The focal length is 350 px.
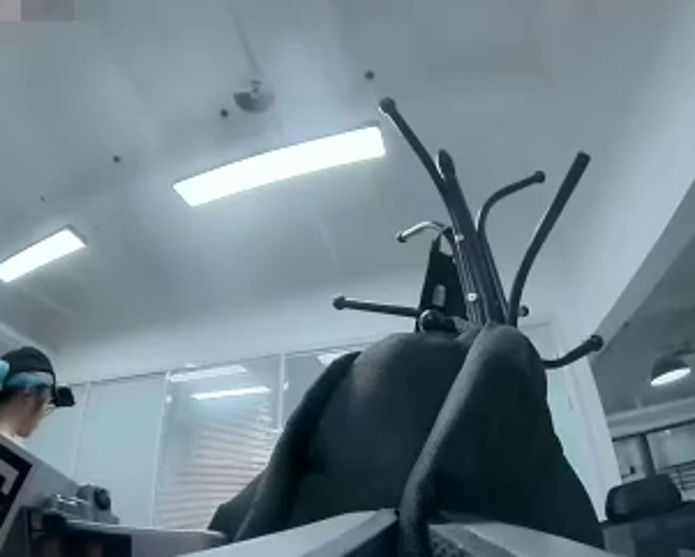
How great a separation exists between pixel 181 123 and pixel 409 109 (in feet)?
5.695

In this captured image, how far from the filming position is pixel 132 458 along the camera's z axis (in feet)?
8.489

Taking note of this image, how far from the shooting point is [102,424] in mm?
2883

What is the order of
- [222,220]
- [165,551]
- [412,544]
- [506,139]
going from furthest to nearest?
[222,220], [506,139], [165,551], [412,544]

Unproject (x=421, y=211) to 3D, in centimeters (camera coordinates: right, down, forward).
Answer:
(56.1, -53.1, 268.4)

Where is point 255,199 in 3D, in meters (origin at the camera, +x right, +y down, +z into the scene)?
(-0.724, -0.617, 2.777)

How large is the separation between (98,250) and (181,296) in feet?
3.320

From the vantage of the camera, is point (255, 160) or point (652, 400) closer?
point (255, 160)

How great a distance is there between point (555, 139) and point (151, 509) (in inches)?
162.33

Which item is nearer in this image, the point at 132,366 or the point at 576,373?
the point at 576,373

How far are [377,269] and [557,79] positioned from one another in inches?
77.93

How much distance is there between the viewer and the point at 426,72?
2273 mm

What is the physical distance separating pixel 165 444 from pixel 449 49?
3.628m

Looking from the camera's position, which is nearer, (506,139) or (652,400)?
(506,139)

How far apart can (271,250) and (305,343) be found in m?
0.854

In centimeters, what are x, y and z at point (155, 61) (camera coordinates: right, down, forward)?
(-138.5, -155.2, 226.6)

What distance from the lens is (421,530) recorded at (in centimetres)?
8.8

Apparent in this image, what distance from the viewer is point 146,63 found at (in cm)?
227.2

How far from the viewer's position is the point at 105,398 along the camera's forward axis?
3.041 meters

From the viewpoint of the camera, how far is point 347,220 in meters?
2.797

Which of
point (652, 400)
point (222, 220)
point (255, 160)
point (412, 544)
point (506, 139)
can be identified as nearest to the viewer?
point (412, 544)

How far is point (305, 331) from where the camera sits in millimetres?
2781

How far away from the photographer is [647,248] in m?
1.317
